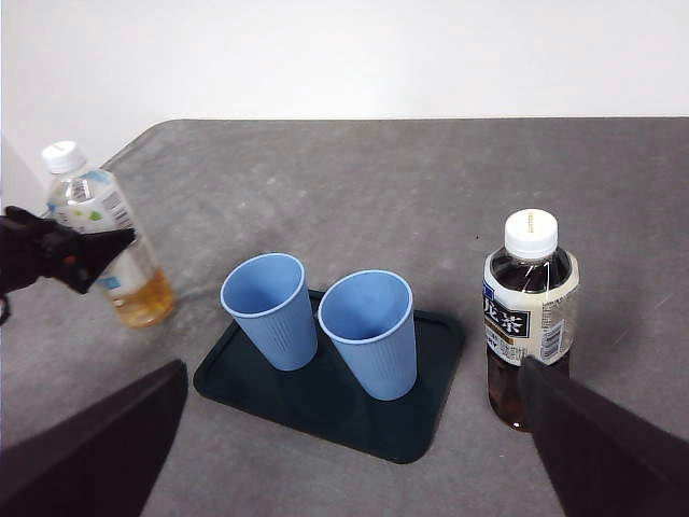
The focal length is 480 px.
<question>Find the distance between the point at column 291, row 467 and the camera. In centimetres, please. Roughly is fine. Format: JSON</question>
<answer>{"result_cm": 44}</answer>
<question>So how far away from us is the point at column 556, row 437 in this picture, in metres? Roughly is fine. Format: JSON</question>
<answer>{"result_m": 0.10}</answer>
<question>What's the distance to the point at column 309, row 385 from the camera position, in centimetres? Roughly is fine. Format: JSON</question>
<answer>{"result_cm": 49}</answer>
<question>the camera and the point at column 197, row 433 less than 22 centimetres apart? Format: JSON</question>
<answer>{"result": false}</answer>
